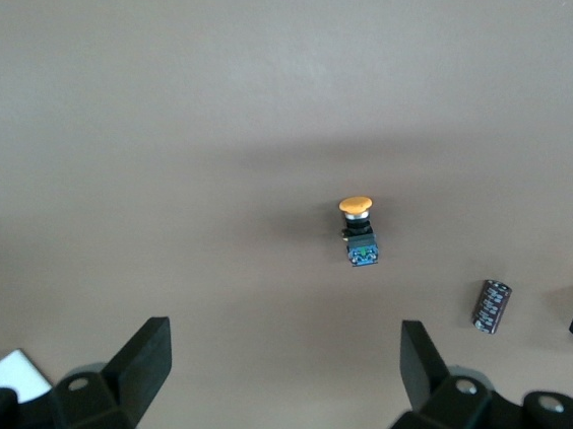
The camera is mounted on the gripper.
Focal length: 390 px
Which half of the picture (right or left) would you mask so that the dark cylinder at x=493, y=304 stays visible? left
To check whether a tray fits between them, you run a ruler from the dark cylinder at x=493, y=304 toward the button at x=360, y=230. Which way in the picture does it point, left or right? left
